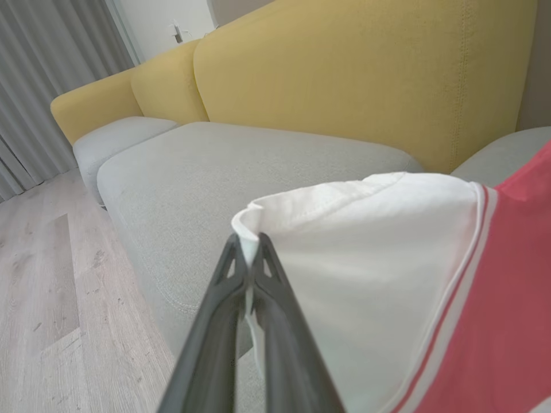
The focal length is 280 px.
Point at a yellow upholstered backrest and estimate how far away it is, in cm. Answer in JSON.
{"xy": [391, 72], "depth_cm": 54.9}
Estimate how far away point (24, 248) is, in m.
1.550
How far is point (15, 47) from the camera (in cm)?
234.4
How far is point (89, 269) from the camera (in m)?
1.170
